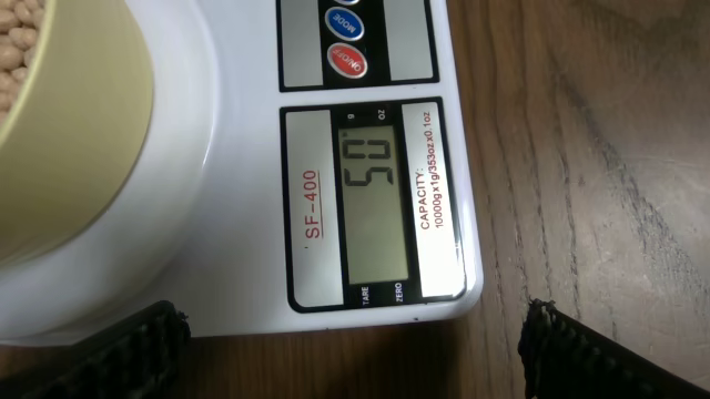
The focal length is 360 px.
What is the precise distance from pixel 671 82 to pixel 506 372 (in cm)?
12.2

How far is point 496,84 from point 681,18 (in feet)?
0.242

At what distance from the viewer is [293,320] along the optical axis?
4.33 inches

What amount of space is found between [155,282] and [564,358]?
0.116 m

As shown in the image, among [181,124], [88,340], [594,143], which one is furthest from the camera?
[594,143]

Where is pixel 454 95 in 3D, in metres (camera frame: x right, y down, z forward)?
(0.034, -0.036, 0.125)

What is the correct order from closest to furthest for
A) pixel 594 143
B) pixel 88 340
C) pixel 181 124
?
1. pixel 88 340
2. pixel 181 124
3. pixel 594 143

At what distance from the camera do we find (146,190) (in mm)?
108

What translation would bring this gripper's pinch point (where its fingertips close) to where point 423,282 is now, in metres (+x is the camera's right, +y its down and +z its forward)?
(0.022, -0.008, 0.017)

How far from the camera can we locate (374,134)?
4.80 inches

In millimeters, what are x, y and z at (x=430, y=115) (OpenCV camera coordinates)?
(25, -29, 124)

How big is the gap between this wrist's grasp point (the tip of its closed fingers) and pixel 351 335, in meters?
0.036

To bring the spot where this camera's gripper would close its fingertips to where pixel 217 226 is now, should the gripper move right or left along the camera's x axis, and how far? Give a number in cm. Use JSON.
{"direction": "left", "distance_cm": 4.4}

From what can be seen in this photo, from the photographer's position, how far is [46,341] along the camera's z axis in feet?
0.367

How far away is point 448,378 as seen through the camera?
0.402ft

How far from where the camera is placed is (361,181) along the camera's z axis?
0.119m

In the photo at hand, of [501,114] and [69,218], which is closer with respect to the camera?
[69,218]

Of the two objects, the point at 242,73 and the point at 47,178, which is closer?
the point at 47,178

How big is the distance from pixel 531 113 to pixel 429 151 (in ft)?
0.154

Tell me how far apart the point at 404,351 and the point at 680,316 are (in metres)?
0.092

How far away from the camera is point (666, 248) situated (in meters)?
0.123

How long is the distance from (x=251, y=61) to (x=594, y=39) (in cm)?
13.0

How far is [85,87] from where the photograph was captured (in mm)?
75

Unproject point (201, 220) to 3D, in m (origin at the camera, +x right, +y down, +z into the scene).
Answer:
(-0.051, 0.006, 0.117)

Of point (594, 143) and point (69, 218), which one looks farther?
point (594, 143)

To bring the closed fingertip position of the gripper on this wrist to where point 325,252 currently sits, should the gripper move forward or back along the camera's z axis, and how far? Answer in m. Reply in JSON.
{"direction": "forward", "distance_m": 0.019}

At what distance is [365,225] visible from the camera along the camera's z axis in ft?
0.381
